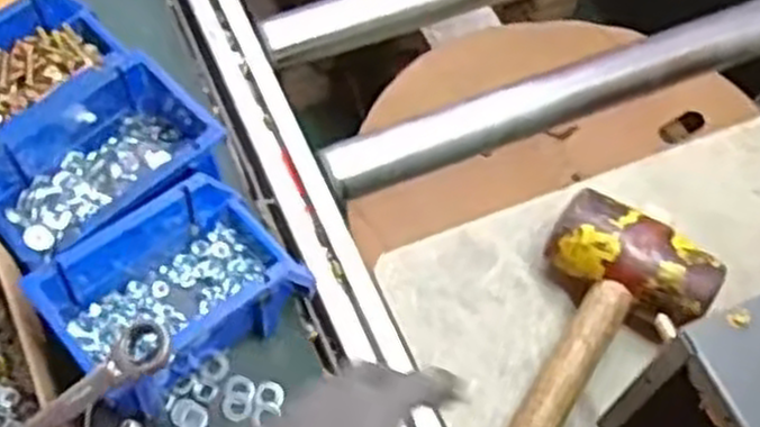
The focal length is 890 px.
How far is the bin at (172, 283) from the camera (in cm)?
58.6
